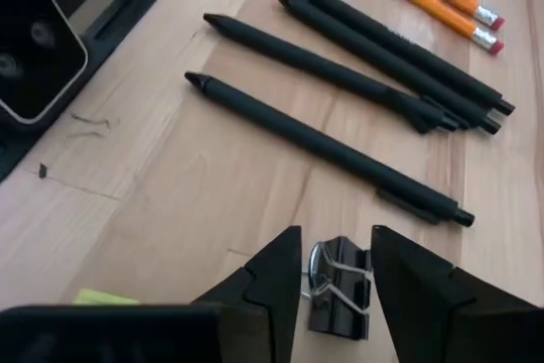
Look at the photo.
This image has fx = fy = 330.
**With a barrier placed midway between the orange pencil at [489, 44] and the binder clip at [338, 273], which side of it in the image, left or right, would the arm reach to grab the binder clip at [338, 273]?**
Left

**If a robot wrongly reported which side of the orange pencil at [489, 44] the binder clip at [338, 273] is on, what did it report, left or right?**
Right

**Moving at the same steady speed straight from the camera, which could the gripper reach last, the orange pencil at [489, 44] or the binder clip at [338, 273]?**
The orange pencil

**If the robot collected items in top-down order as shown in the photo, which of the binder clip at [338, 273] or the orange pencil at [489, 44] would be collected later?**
The binder clip

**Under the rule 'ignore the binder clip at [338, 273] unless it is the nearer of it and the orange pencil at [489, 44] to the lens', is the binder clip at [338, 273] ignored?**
No

